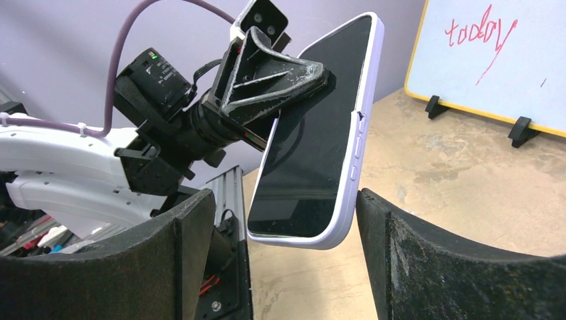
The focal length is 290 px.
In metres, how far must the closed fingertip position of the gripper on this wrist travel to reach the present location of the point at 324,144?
0.033

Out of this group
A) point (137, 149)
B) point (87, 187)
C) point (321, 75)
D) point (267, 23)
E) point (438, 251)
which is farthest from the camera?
point (87, 187)

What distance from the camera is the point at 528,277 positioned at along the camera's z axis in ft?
0.152

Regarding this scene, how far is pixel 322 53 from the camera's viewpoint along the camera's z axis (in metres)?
0.202

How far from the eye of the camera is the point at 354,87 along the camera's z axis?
0.512 ft

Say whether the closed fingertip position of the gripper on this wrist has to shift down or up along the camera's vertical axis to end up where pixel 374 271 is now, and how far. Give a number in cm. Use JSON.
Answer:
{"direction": "down", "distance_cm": 2.9}

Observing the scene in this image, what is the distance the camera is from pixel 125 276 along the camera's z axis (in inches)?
2.66

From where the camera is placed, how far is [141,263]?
7.5cm

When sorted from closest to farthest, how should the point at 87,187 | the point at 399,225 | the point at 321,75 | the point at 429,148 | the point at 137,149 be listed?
the point at 399,225, the point at 321,75, the point at 137,149, the point at 87,187, the point at 429,148

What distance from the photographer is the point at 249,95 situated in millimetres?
223

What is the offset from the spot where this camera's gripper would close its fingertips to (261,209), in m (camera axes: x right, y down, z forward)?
(-0.014, 0.011, 0.019)

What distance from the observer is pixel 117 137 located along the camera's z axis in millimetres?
341

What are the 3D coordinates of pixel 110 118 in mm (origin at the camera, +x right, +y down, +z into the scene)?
(-195, -51, 316)

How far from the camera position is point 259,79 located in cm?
21.6

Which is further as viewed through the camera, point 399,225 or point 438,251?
point 399,225

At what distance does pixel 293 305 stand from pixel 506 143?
0.364m

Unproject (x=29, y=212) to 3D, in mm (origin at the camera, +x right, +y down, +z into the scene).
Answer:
(-1205, 222, 1334)

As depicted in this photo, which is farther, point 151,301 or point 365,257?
point 365,257

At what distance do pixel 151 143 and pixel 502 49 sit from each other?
0.477m

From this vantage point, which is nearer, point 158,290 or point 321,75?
point 158,290

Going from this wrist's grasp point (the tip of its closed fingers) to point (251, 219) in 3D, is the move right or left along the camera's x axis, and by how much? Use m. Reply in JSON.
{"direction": "left", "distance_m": 0.020}

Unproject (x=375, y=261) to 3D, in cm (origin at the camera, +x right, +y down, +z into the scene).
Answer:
(3.5, 4.0, 11.8)

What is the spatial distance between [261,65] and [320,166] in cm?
13.3

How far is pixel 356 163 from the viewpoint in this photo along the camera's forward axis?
5.35 inches

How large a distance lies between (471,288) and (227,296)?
0.414 metres

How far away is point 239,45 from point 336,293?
0.299 metres

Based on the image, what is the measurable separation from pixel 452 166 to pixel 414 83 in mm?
210
